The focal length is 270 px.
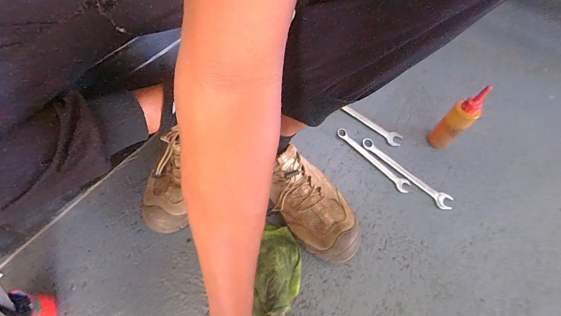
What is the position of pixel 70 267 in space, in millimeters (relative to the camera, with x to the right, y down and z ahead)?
(-331, 171, 433)

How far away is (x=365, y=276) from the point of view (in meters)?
0.449

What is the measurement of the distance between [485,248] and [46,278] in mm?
723

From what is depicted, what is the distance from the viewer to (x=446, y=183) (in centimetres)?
53.2

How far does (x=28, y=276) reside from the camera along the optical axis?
16.54 inches

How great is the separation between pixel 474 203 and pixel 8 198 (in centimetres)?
69.7

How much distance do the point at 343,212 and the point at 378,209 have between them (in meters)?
0.102

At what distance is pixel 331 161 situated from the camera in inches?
21.89

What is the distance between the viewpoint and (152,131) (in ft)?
1.324

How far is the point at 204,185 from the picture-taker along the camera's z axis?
0.235m

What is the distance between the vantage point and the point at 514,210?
53.4cm

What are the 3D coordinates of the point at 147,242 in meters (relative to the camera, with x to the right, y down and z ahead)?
(-0.222, 0.141, 0.459)

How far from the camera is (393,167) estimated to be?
548 mm

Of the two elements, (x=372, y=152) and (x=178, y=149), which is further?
(x=372, y=152)

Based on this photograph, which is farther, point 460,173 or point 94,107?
point 460,173

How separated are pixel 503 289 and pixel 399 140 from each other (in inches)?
12.02

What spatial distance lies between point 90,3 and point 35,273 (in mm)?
409

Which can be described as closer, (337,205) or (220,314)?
(220,314)

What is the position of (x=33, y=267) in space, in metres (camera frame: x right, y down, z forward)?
(-0.384, 0.169, 0.427)

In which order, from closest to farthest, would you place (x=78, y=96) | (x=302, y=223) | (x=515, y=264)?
(x=78, y=96)
(x=302, y=223)
(x=515, y=264)

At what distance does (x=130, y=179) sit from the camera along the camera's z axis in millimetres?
508

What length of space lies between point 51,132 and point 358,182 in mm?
470

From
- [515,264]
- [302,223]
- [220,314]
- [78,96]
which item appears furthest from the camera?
[515,264]
